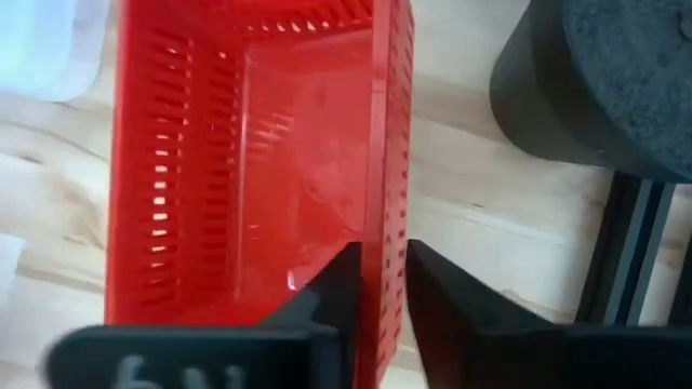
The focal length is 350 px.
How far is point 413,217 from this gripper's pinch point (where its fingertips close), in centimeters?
10.0

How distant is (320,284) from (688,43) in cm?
15.5

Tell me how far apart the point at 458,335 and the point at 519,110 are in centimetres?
13.8

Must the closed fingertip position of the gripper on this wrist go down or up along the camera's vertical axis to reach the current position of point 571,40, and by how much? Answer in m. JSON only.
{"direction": "up", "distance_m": 0.070}

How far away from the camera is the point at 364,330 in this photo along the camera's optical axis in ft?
0.290

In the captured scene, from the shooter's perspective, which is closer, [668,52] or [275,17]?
[668,52]

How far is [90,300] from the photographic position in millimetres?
202

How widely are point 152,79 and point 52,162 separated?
0.117m

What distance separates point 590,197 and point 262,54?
0.679ft

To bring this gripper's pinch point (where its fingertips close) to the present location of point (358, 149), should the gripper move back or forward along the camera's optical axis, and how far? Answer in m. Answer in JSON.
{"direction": "forward", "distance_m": 0.069}

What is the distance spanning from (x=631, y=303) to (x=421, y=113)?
0.156 m

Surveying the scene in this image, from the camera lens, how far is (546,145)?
0.555 feet

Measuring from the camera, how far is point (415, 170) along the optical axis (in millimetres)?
205

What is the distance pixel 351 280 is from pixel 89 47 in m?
0.225

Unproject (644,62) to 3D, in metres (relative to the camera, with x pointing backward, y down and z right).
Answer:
(-0.123, -0.048, 0.107)

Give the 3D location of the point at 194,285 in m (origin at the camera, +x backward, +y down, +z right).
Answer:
(-0.163, 0.042, -0.071)

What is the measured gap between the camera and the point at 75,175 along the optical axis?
0.203 meters

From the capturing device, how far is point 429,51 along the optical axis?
0.676 feet

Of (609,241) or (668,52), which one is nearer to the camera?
(668,52)

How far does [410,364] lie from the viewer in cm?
20.6

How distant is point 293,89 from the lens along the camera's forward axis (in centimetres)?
18.4

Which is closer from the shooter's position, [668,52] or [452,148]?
[668,52]

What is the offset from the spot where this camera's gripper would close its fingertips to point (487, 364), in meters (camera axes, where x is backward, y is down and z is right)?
(0.057, 0.007, 0.011)

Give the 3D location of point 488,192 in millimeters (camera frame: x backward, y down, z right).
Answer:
(-206, -3, 84)

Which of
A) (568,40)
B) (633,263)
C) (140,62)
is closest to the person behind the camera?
(568,40)

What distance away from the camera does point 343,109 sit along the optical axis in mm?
179

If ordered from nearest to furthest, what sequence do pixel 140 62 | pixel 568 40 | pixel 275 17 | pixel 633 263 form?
pixel 568 40, pixel 140 62, pixel 275 17, pixel 633 263
